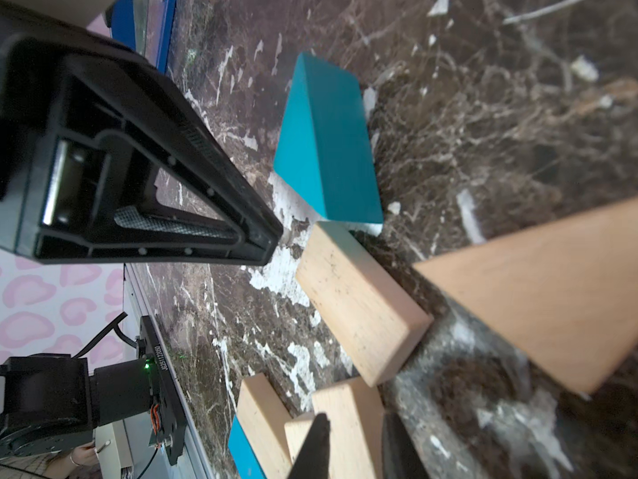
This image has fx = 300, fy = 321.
Q: Which side of the fingers is the tan triangle at (578, 277) on, and how far over?
A: Right: 3.7 cm
Q: what's the forward distance to the tan rectangle from the fingertips along the tool axis
A: 2.7 cm
Q: sideways offset the blue triangle at (326, 143) vs gripper
A: Left: 1.0 cm
Q: From the wrist cam's point of view, where is the tan rectangle relative to the gripper's aim, horizontally and vertically?
A: Right: 0.1 cm; up: 2.6 cm
Q: How far away along the pointing direction is the blue triangle at (326, 143) from the gripper fingertips?
A: 4.6 cm
